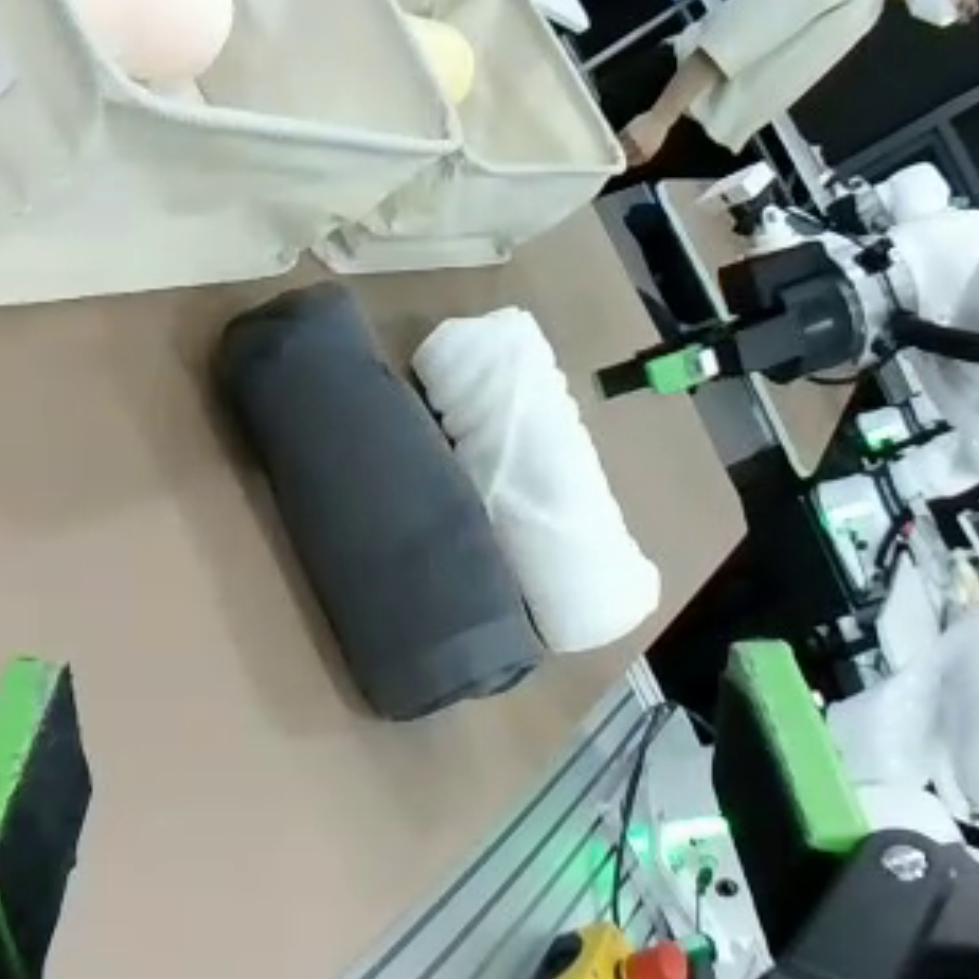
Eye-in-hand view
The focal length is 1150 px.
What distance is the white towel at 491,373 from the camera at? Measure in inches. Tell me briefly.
Its depth is about 26.3 in.
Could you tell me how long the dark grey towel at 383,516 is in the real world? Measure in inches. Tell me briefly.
It measures roughly 7.8 in.
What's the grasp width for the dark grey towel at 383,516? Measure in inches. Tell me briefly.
3.3 in, roughly.
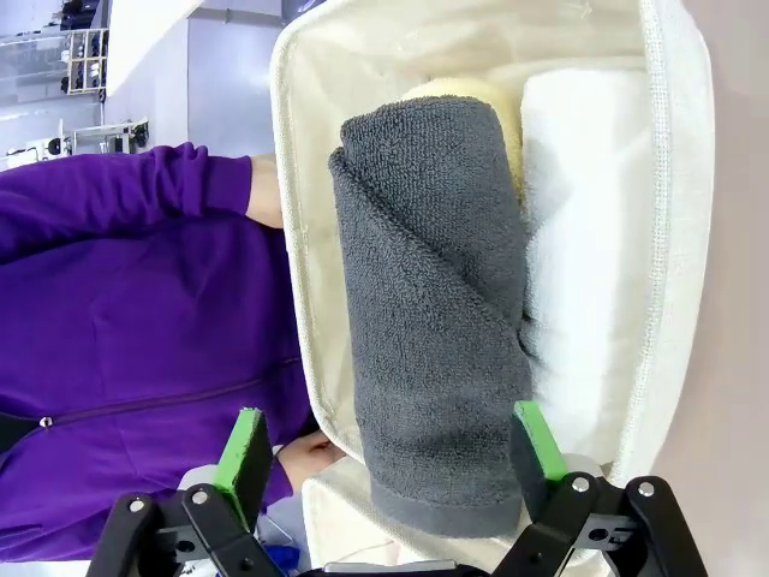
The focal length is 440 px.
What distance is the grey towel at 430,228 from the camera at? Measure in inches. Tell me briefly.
Its depth is about 6.7 in.
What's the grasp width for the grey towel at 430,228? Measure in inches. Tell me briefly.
3.0 in, roughly.
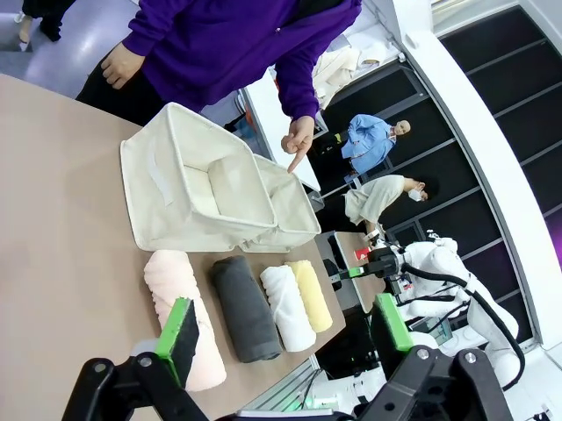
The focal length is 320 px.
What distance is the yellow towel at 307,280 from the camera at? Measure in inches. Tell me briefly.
Its depth is about 35.5 in.
